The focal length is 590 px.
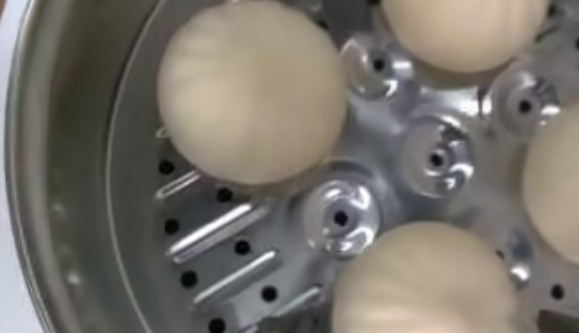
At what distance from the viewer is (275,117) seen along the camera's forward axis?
22.0 centimetres

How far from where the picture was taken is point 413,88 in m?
0.262

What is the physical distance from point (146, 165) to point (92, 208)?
32 millimetres

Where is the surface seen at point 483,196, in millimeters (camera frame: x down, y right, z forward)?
(13, 86, 250)

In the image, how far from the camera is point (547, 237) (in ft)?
0.767

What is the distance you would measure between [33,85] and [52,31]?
19mm

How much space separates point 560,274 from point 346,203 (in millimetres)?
100

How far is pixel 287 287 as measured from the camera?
249 mm

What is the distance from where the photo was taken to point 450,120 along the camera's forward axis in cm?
25.8

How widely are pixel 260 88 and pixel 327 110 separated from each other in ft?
0.089

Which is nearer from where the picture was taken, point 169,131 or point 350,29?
point 169,131

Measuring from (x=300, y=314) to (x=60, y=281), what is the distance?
0.321 feet

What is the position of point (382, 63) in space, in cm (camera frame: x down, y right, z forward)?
(-4.7, 4.3, 26.7)

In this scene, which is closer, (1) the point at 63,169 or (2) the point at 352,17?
(1) the point at 63,169

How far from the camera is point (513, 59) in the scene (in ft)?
0.854

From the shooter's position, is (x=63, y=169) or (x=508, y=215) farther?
(x=508, y=215)

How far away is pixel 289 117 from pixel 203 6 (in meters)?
0.083

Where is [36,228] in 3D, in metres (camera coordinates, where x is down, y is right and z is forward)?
(0.019, -0.074, 0.193)

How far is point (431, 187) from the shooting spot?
252 millimetres

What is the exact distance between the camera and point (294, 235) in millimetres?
253

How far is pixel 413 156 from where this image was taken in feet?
0.838
